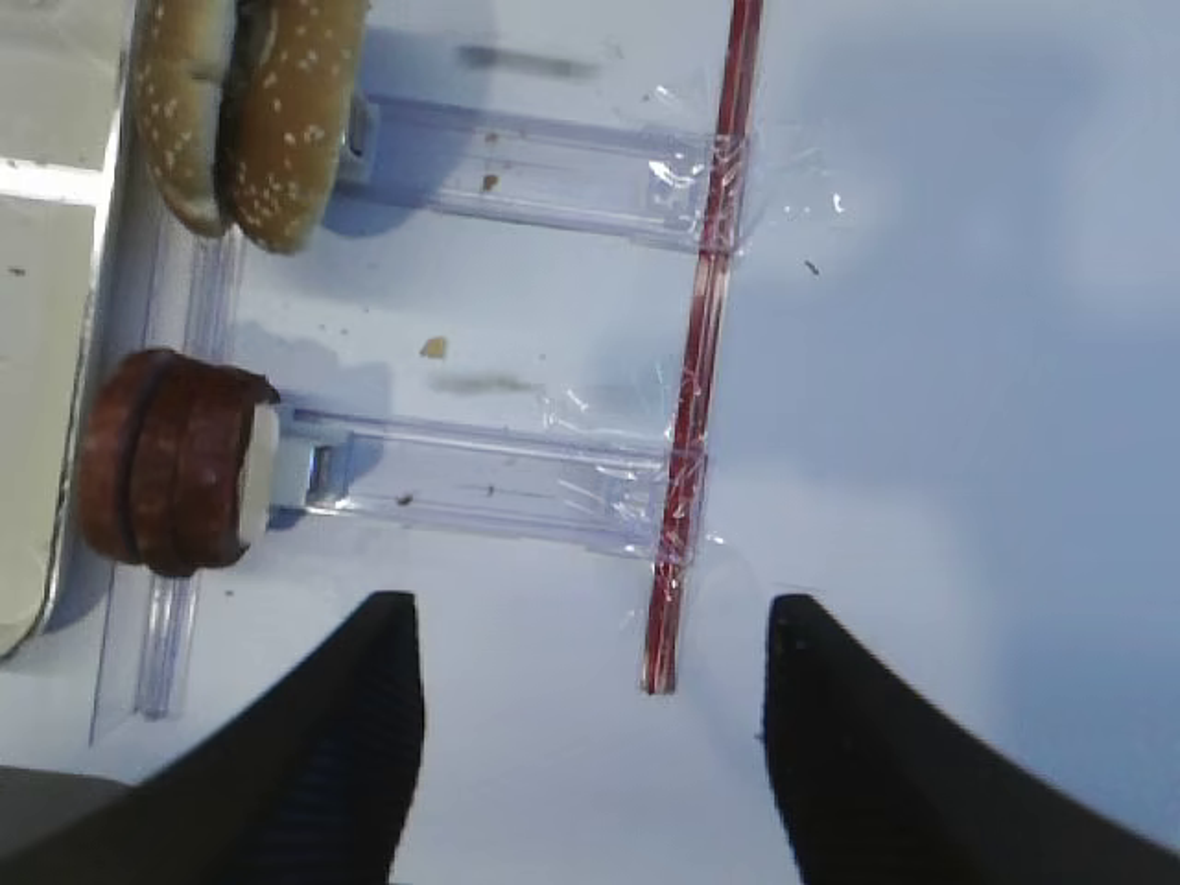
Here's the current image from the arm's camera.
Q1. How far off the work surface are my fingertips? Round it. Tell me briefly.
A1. The fingertips are 19 centimetres off the work surface.

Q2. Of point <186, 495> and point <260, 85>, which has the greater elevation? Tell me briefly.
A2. Of point <186, 495> and point <260, 85>, point <260, 85> is higher.

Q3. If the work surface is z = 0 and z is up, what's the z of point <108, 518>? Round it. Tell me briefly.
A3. Measured up from the work surface, point <108, 518> is at 6 centimetres.

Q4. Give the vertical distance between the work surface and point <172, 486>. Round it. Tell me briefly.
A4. Point <172, 486> is 6 centimetres above the work surface.

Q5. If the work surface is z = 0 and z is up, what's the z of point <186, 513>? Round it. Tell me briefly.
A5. Relative to the work surface, the height of point <186, 513> is 6 centimetres.

